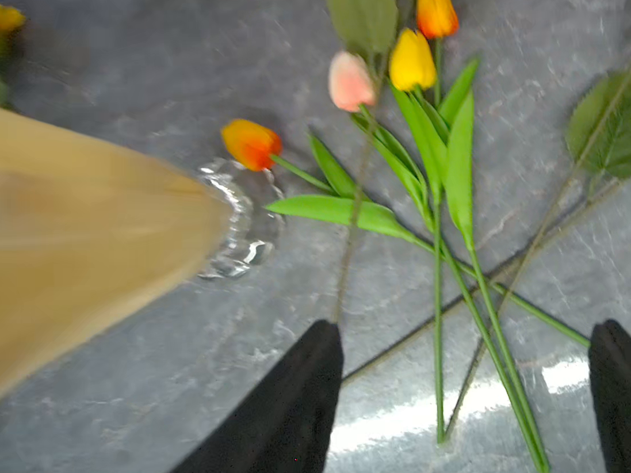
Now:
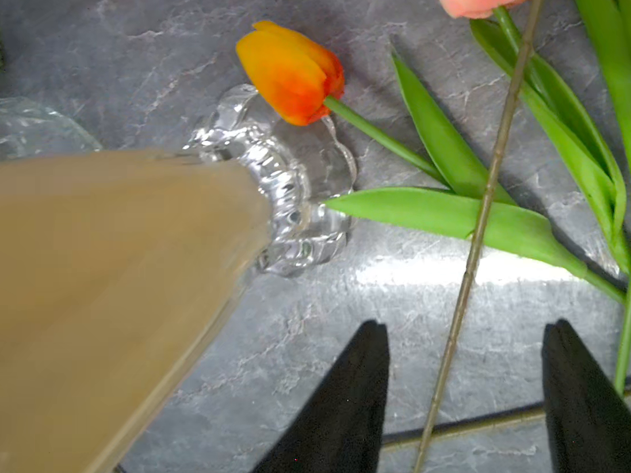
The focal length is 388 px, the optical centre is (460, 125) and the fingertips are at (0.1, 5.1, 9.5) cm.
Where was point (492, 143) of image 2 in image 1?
[363, 175]
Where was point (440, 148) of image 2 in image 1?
[334, 176]
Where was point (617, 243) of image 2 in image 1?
[427, 215]
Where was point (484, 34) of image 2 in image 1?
[356, 119]
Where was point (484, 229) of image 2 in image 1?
[357, 216]
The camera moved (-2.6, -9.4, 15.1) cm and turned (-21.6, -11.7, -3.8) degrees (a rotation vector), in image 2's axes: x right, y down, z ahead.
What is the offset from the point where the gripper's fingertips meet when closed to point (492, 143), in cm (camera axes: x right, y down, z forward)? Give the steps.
In image 1: (363, 175)
Lens distortion: small
Corrected for the turn = (363, 175) rotated by (21.6, 11.7, 3.8) degrees = (445, 23)
Shift in y = 23 - 143 = -120 px
Pixels from centre = 23 - 125 = -102 px
Depth = (focal length * move down - pixels from centre * move ahead) / shift = (388 * (-9.4) - (-102) * 15.1) / (-120) = (-3647.2 - (-1540.2)) / (-120) = -2107 / (-120) = 17.6 cm
Right of the camera = (x - centre x) * depth / focal length = (492 - 460) * 17.6 / 388 = 1.5 cm
Down from the camera = (y - centre y) * depth / focal length = (143 - 125) * 17.6 / 388 = 0.8 cm
From the fingertips = (right, down, depth) - fingertips = (1.5, 0.8, 17.6) - (0.1, 5.1, 9.5) = (1.4, -4.3, 8.1) cm
Is that point where the fingertips would close? no
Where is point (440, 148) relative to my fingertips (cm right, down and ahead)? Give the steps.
In image 1: (334, 176)
Lens distortion: small
Corrected for the turn = (334, 176) rotated by (21.6, 11.7, 3.8) degrees = (418, 22)
Shift in y = 22 - 148 = -126 px
Pixels from centre = 22 - 125 = -103 px
Depth = (focal length * move down - pixels from centre * move ahead) / shift = (388 * (-9.4) - (-103) * 15.1) / (-126) = (-3647.2 - (-1555.3)) / (-126) = -2091.9 / (-126) = 16.6 cm
Right of the camera = (x - centre x) * depth / focal length = (440 - 460) * 16.6 / 388 = -0.9 cm
Down from the camera = (y - centre y) * depth / focal length = (148 - 125) * 16.6 / 388 = 1.0 cm
From the fingertips = (right, down, depth) - fingertips = (-0.9, 1.0, 16.6) - (0.1, 5.1, 9.5) = (-1.0, -4.1, 7.1) cm
Is that point where the fingertips would close? no
